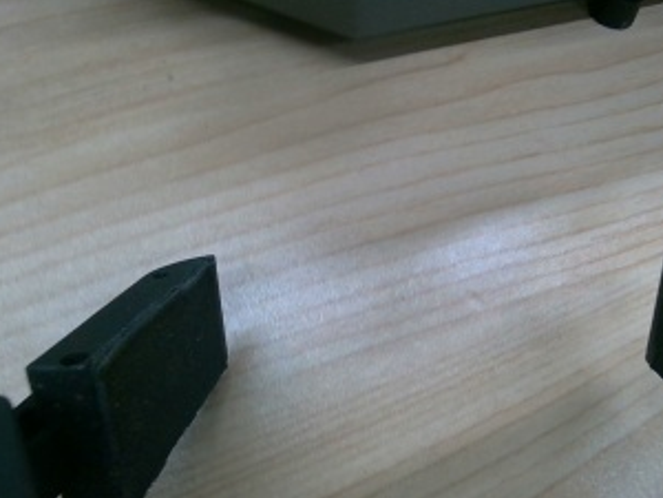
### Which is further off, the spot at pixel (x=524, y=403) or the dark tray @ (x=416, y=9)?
the dark tray @ (x=416, y=9)

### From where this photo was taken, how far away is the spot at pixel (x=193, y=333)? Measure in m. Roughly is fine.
~0.08 m

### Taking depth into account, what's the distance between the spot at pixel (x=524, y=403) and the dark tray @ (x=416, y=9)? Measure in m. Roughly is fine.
~0.11 m

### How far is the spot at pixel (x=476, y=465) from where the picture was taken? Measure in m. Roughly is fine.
~0.10 m

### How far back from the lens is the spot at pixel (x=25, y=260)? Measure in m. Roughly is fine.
~0.12 m

